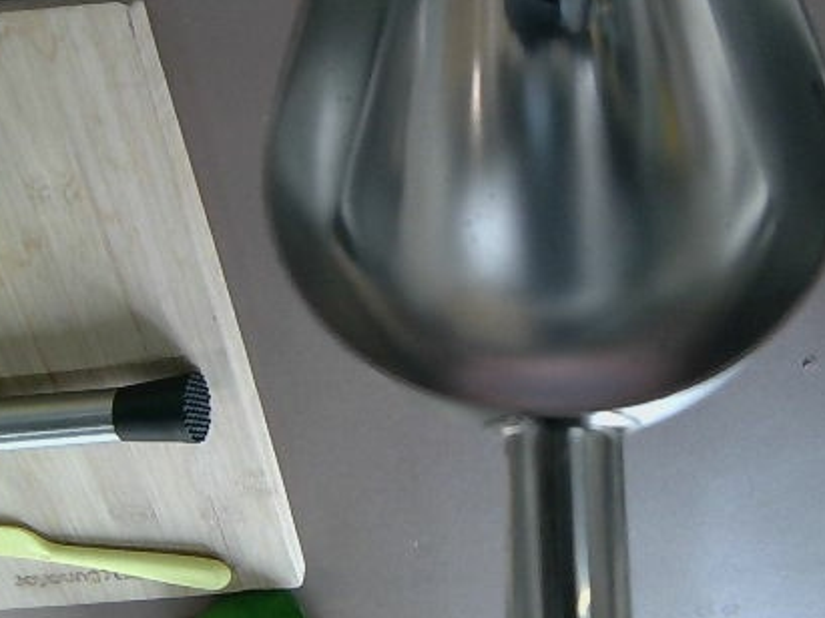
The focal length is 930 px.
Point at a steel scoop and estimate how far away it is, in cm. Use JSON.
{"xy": [557, 161], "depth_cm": 13.1}
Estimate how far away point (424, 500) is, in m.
0.500
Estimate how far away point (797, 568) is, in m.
0.542
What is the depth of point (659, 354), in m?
0.133
